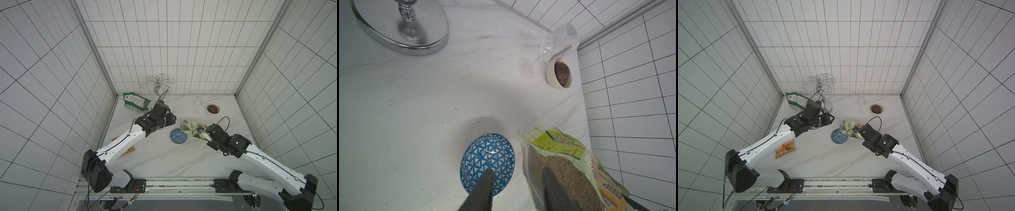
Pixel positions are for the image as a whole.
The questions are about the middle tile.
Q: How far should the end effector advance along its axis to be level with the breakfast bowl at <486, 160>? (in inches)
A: 4.4 in
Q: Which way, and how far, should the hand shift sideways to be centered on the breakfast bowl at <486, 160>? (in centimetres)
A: 5.2 cm to the left
